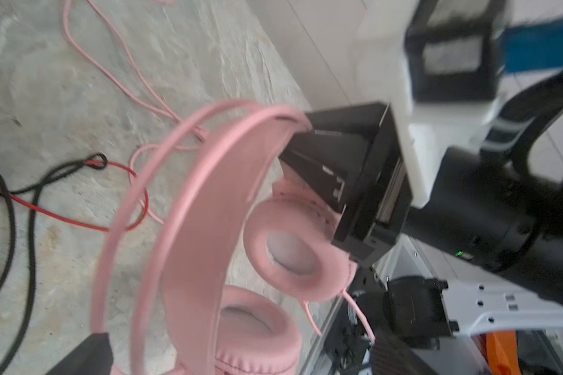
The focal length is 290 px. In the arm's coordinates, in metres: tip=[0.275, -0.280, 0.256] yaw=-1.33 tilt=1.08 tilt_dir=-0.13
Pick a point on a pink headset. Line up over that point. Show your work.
Pink headset: pixel (239, 358)
Spot straight below the gripper: (84, 353)
Gap right in the picture: about 0.061 m
Gap up in the picture: about -0.004 m
Picture right, in the arm's axes = (cos(yaw), sin(yaw)) = (cos(-1.33), sin(-1.33)) = (0.238, -0.971)
Picture up, in the arm's axes = (-sin(yaw), cos(yaw)) = (0.971, 0.238)
Move = gap right * picture right + gap up * picture up = 0.061 * (0.238, -0.971) + (-0.004) * (0.971, 0.238) = (0.011, -0.060) m
Goal = tip + move = (0.275, -0.280) + (0.011, -0.060) = (0.286, -0.340) m
Distance to move = sqrt(0.011^2 + (-0.060)^2) = 0.061 m
Lined up before the move (within 0.02 m)? 0.061 >= 0.02, so no
